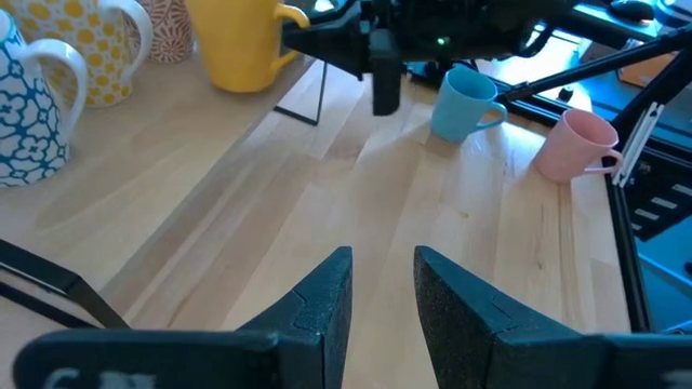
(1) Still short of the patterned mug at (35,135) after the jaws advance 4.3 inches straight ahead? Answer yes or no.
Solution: yes
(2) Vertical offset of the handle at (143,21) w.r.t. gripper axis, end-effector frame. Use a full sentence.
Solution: The gripper's vertical error to the handle at (143,21), expressed in its own frame, is 3.8 inches up.
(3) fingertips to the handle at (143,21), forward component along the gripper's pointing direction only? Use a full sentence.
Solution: Counting only the direction the gripper points, the handle at (143,21) is ahead of the jaw tips by 8.7 inches.
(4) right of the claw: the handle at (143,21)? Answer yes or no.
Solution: no
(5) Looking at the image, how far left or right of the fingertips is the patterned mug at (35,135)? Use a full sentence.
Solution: To be in line with the patterned mug at (35,135), the fingertips should slide 9.1 inches to the left.
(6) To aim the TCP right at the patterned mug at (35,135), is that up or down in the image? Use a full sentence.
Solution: In my own camera frame, to point at the patterned mug at (35,135) I have to go up.
